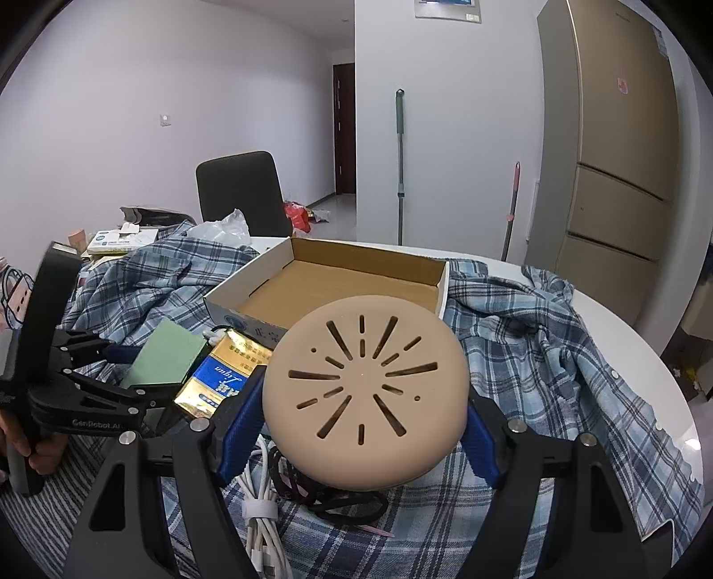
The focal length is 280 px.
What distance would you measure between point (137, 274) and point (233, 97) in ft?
7.486

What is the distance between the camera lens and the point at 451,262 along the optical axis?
43.0 cm

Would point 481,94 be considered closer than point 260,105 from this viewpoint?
Yes

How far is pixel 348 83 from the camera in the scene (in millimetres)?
3115

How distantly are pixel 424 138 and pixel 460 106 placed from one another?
25.9cm

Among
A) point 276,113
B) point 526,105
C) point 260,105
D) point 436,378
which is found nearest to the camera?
point 436,378

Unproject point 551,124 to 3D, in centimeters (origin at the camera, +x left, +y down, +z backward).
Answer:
(-85.0, -75.0, -77.1)

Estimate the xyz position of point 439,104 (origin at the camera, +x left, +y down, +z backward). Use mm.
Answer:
(-403, -927, -1030)

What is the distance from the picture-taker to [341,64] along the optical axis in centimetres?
297.5

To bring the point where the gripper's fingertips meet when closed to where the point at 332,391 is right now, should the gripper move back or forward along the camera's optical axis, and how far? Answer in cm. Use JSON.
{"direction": "back", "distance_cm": 3.7}

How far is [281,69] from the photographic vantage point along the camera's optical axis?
2.122 metres

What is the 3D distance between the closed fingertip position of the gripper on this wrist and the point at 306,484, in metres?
0.081

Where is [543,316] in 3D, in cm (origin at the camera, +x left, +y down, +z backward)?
(-19.6, 2.0, -23.5)

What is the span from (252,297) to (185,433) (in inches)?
11.54

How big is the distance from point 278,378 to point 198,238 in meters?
0.438

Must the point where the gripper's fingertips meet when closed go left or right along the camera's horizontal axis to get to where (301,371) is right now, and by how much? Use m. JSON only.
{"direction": "left", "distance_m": 0.021}

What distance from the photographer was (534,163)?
100.4 centimetres

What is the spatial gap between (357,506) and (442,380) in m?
0.121

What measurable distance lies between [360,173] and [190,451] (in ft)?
4.822

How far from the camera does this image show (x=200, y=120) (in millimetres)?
1500

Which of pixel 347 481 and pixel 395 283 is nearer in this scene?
pixel 347 481

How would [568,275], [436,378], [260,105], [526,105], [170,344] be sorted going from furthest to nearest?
[260,105] > [526,105] > [568,275] > [170,344] > [436,378]

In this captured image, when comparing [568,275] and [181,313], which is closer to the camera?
[181,313]

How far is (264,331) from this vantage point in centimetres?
25.0

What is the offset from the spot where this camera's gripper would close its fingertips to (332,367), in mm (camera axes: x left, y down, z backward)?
(9, -11, 31)

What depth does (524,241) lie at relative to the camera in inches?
48.34

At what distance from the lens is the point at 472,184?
1.186 meters
